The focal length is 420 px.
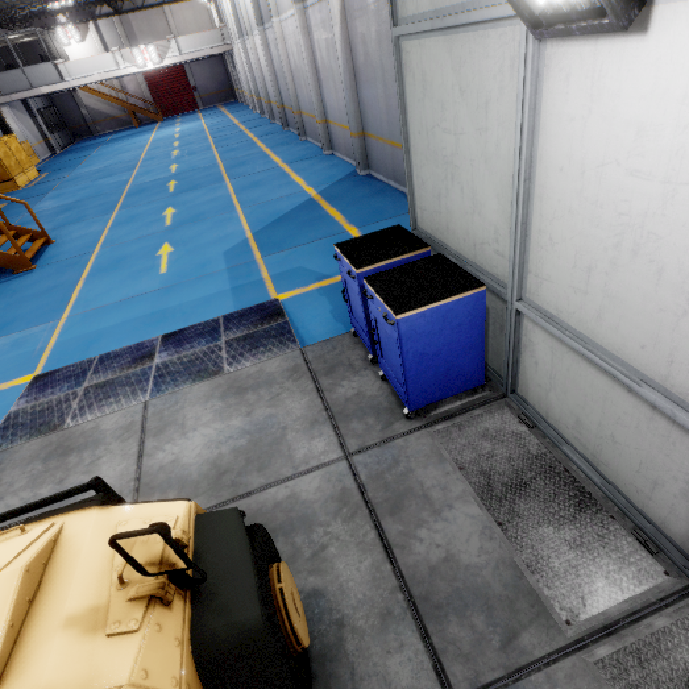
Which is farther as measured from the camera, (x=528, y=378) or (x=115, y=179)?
(x=115, y=179)

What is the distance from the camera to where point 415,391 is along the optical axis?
3.83m

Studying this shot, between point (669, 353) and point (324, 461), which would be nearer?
point (669, 353)

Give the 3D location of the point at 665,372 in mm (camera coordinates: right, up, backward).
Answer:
(1794, -159, -2300)

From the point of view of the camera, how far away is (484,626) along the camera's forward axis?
2503 millimetres

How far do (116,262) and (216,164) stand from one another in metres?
9.77

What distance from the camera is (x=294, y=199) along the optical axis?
38.9 ft

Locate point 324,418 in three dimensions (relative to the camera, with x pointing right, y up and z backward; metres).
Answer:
(-0.20, -0.77, -4.32)

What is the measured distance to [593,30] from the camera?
6.53ft

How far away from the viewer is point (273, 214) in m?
11.1

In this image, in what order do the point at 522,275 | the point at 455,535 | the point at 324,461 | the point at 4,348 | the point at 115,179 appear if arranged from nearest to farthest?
the point at 455,535 < the point at 522,275 < the point at 324,461 < the point at 4,348 < the point at 115,179

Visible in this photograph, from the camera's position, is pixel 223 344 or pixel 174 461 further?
pixel 223 344

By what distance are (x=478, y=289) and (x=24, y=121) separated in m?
42.1

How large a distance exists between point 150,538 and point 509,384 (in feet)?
10.9

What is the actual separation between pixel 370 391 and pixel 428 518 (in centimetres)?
162

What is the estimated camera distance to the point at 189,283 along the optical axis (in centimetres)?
848

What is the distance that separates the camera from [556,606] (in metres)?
2.51

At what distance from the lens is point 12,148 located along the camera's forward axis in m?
24.8

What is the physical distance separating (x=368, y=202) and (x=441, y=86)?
694 centimetres

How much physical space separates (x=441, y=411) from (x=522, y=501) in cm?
116

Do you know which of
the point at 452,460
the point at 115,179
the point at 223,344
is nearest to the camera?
the point at 452,460

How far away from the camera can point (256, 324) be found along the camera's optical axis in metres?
6.45

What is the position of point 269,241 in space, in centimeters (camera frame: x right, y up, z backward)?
(-164, 223, -954)
